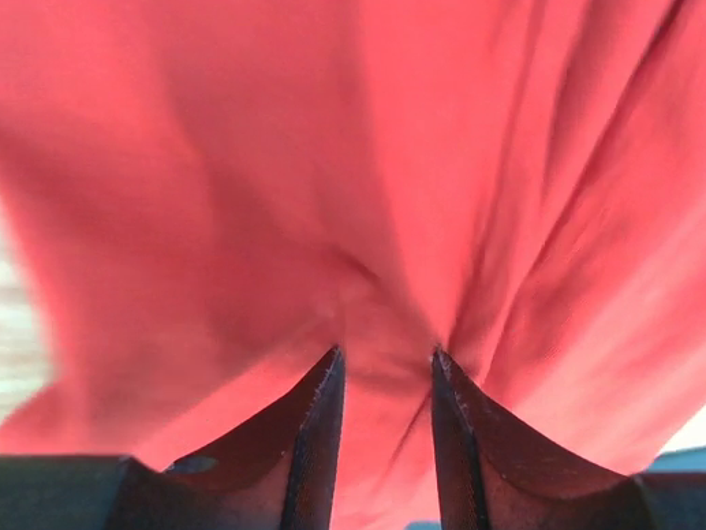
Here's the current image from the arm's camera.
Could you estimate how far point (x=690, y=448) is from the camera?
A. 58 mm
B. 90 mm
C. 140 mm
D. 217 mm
D. 217 mm
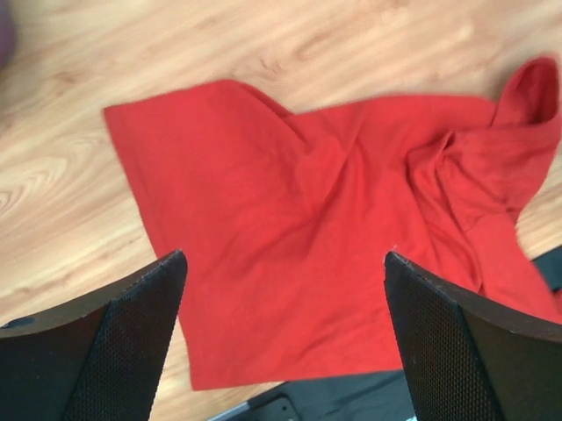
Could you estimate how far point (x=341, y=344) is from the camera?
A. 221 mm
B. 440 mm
B. 440 mm
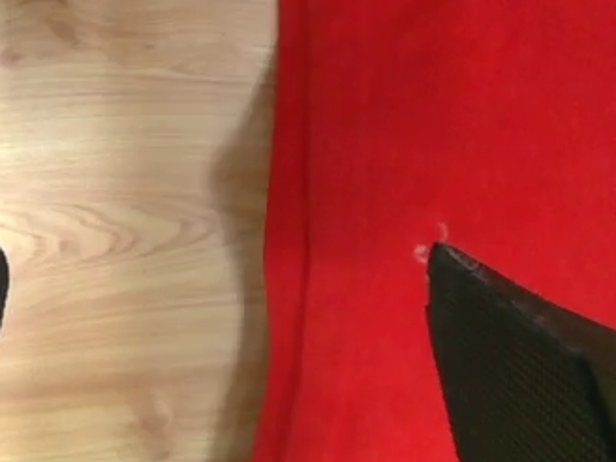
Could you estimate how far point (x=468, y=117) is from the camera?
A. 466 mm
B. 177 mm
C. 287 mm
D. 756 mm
C. 287 mm
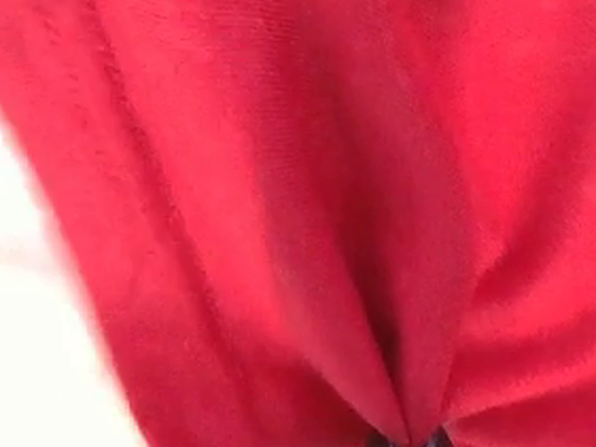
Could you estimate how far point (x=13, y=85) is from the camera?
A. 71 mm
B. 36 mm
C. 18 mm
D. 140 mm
D. 140 mm
